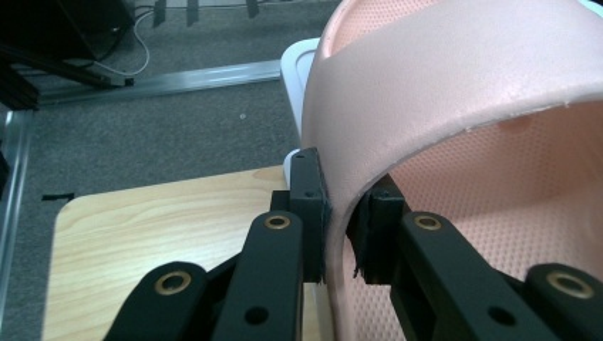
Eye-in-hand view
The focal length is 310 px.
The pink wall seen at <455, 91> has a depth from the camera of 7.2 cm.
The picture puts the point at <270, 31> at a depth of 127.6 cm.
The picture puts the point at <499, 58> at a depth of 7.2 cm.
